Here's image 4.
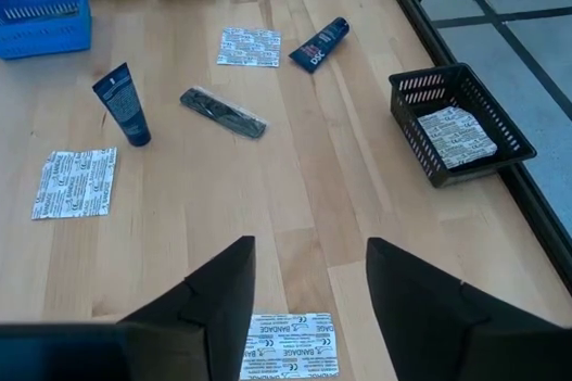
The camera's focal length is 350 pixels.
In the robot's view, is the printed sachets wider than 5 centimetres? yep
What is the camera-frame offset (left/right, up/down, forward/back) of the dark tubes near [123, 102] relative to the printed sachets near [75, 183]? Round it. 7 centimetres to the right, 9 centimetres up and 3 centimetres back
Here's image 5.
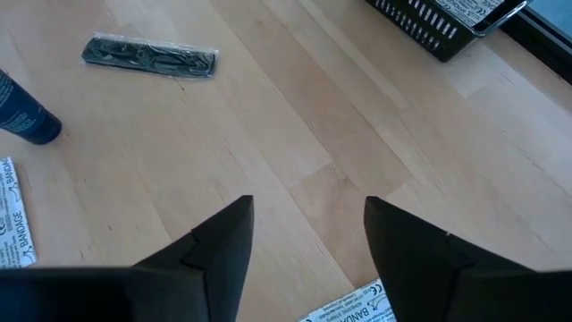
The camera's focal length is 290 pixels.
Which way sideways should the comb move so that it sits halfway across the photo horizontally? right
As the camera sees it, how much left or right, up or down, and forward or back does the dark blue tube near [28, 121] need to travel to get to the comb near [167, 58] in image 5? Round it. 8 centimetres to the right, 7 centimetres up and 6 centimetres forward
